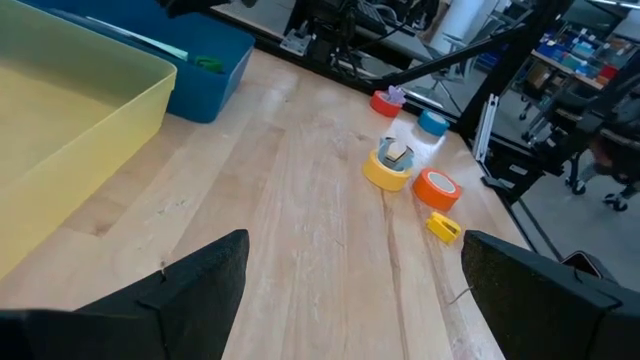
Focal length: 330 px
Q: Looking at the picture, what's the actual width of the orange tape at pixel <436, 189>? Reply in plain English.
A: The estimated width of the orange tape at pixel <436, 189> is 6.0 cm.
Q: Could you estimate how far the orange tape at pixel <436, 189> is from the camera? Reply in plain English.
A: The photo places the orange tape at pixel <436, 189> at a depth of 42.5 cm.
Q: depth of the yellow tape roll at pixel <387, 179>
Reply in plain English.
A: In camera coordinates, the yellow tape roll at pixel <387, 179> has a depth of 41.4 cm.
